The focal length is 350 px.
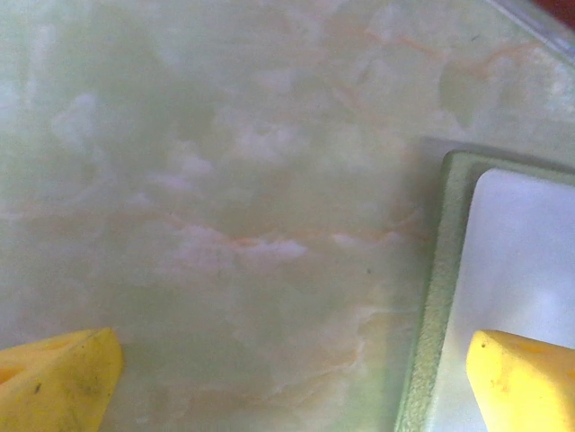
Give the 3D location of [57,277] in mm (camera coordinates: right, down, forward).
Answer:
(-61, 16, 93)

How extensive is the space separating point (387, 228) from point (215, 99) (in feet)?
0.205

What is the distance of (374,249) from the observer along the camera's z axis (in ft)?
0.345

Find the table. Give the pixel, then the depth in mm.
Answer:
(225, 180), 99 mm

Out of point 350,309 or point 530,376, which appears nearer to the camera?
point 530,376

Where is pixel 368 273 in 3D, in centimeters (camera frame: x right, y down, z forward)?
(2.4, 1.7, 10.5)

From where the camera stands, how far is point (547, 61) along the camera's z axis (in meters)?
0.114

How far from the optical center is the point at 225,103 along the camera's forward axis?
0.326 ft

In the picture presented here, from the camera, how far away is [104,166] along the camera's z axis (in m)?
0.095

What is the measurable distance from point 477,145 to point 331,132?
4.7 cm

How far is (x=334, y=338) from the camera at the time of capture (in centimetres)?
10.3

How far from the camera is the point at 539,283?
10.4 cm

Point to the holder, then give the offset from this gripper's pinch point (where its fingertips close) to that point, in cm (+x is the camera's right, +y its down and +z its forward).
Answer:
(439,298), offset (4.5, -0.5, 1.1)

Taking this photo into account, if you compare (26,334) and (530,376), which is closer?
(530,376)

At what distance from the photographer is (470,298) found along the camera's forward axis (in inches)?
4.11

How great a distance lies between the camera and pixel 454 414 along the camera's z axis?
10.8 cm

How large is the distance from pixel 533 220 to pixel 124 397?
0.126 m

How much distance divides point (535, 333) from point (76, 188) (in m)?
0.139
